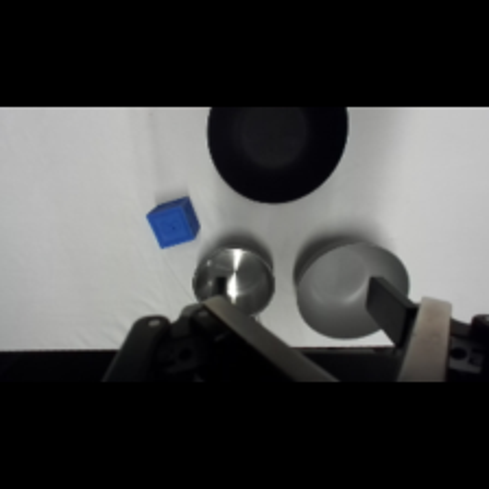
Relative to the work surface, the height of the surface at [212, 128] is 1.8 inches.
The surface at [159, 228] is 1.9 inches above the work surface.
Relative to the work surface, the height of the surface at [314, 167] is 1.2 inches.
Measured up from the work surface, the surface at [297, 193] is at 2.1 inches.
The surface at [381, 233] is 0.0 inches above the work surface.
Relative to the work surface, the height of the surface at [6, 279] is 0.0 inches.
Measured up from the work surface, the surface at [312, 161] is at 0.9 inches.
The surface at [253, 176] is 0.8 inches above the work surface.
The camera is 16.7 inches above the work surface.
